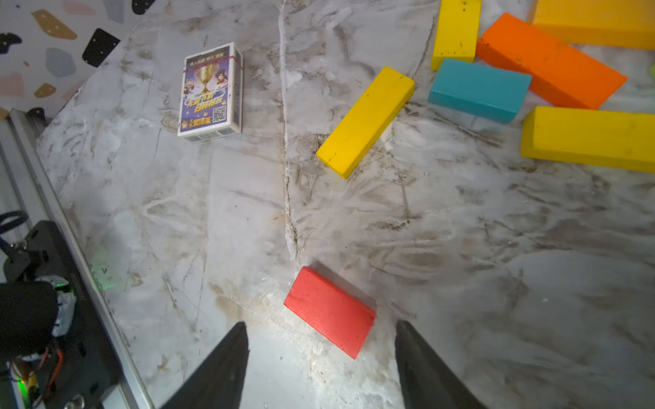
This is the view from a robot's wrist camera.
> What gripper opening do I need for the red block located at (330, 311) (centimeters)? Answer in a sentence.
To fit around the red block located at (330, 311), the fingers should spread 3.1 cm.
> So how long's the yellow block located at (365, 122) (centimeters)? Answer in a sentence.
The maximum extent of the yellow block located at (365, 122) is roughly 9.1 cm.
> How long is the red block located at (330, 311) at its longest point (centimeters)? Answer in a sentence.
The longest measurement of the red block located at (330, 311) is around 5.9 cm.
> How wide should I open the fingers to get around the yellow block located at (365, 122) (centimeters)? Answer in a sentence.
To grasp the yellow block located at (365, 122), the gripper must open about 3.1 cm.
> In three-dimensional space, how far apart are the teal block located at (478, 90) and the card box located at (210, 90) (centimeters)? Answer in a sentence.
The direct distance between the teal block located at (478, 90) and the card box works out to 23.4 cm.
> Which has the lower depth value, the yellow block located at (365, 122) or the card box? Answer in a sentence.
Of the yellow block located at (365, 122) and the card box, nearest the camera position is the yellow block.
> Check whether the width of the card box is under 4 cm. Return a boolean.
false
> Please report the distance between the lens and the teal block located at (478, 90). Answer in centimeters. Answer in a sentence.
The teal block located at (478, 90) sits 16.7 cm from the camera.
